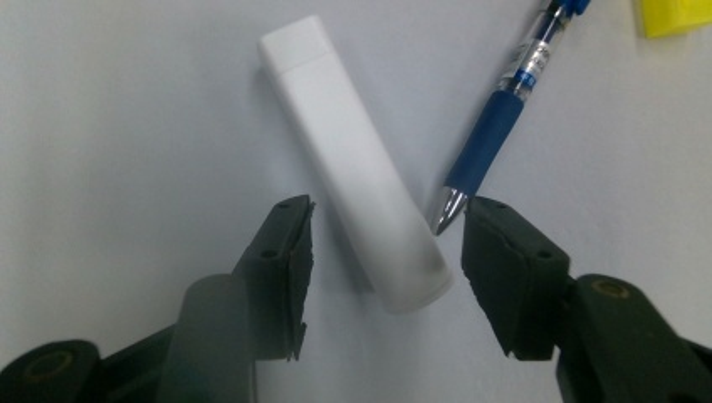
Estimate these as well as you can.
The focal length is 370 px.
(1) Pushing the yellow highlighter at (674, 17) from its right side in the image, would it travel toward the middle or the edge of the photo?
Solution: the middle
(2) Viewed from the camera, which direction does the white cylinder at (387, 229) move if it trades places with the yellow highlighter at (674, 17): right or left?
Solution: right
(3) Which side of the blue pen at (497, 118) is the white cylinder at (387, 229) not on, left or right?
Solution: right
